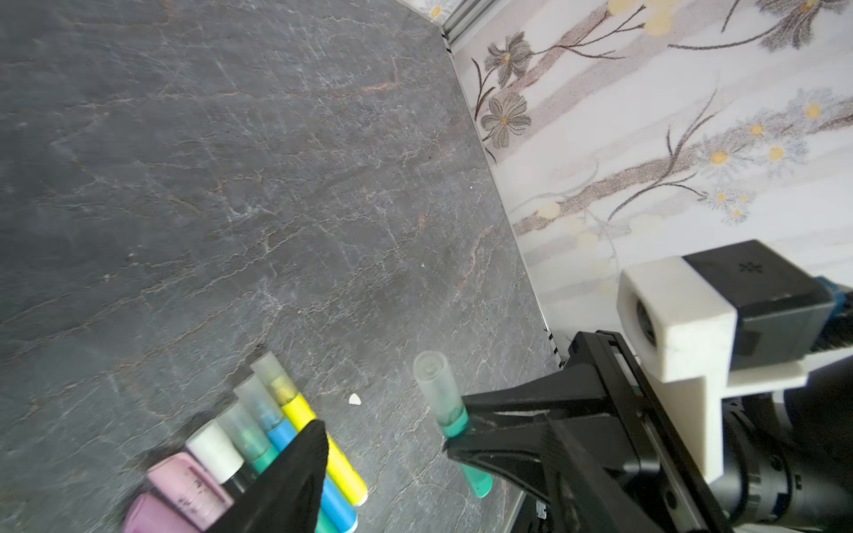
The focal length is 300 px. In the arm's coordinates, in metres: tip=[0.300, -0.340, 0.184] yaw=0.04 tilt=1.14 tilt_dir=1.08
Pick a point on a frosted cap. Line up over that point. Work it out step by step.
Frosted cap: at (244, 431)
Where the gripper would land: (247, 426)
Offset right in the image ≈ -0.001 m
Offset up in the image ≈ -0.003 m
Image right, in the arm's axes = (cos(yaw), sin(yaw)) = (cos(0.04), sin(0.04)) = (0.999, 0.040)
Image up, in the arm's axes = (-sin(yaw), cos(yaw)) = (-0.040, 0.999)
Move = offset right × image right + offset up × image up = -0.001 × (0.999, 0.040) + (-0.003) × (-0.040, 0.999) = (-0.001, -0.003) m
Target = tip + move = (0.300, -0.340) + (-0.001, -0.003) = (0.299, -0.343) m
Distance to move = √((-0.001)² + (-0.003)²) = 0.003 m
Lined up before the move (within 0.02 m)? 0.003 < 0.02, so yes
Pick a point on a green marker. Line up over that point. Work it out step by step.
Green marker: at (433, 374)
Where the gripper would land: (247, 426)
Offset right in the image ≈ 0.019 m
Offset up in the image ≈ 0.019 m
Image right, in the arm's axes = (cos(yaw), sin(yaw)) = (cos(0.04), sin(0.04)) = (0.999, 0.040)
Image up, in the arm's axes = (-sin(yaw), cos(yaw)) = (-0.040, 0.999)
Move = offset right × image right + offset up × image up = 0.019 × (0.999, 0.040) + 0.019 × (-0.040, 0.999) = (0.018, 0.020) m
Target = tip + move = (0.300, -0.340) + (0.018, 0.020) = (0.318, -0.320) m
Distance to move = √(0.018² + 0.020²) = 0.027 m
Lined up before the move (within 0.02 m)? 0.027 ≥ 0.02, so no
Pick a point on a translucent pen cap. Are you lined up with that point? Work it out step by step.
Translucent pen cap: at (268, 369)
Where the gripper would land: (247, 426)
Offset right in the image ≈ 0.004 m
Offset up in the image ≈ 0.033 m
Image right, in the arm's axes = (cos(yaw), sin(yaw)) = (cos(0.04), sin(0.04)) = (0.999, 0.040)
Image up, in the arm's axes = (-sin(yaw), cos(yaw)) = (-0.040, 0.999)
Move = offset right × image right + offset up × image up = 0.004 × (0.999, 0.040) + 0.033 × (-0.040, 0.999) = (0.003, 0.033) m
Target = tip + move = (0.300, -0.340) + (0.003, 0.033) = (0.303, -0.307) m
Distance to move = √(0.003² + 0.033²) = 0.033 m
Lined up (within 0.02 m)? 0.033 ≥ 0.02, so no
